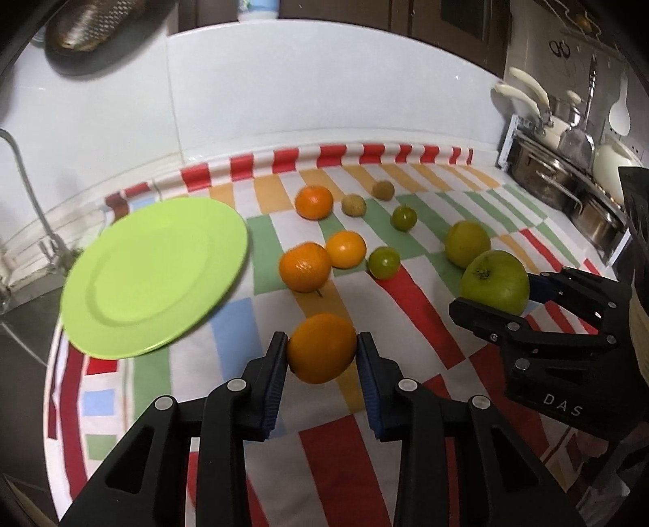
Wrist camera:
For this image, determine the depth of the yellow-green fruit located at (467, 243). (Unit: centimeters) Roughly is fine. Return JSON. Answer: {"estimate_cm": 20}
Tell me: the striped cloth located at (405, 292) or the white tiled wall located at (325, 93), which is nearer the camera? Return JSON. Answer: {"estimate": "striped cloth"}
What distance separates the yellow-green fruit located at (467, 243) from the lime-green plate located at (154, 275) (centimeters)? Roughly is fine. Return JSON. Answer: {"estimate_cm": 30}
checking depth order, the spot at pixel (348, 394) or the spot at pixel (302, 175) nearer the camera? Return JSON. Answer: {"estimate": "spot at pixel (348, 394)"}
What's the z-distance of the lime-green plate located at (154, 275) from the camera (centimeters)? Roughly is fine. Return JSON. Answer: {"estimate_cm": 20}
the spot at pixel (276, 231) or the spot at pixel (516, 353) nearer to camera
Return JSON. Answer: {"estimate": "spot at pixel (516, 353)"}
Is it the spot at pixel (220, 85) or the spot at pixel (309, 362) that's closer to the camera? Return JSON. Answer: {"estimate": "spot at pixel (309, 362)"}
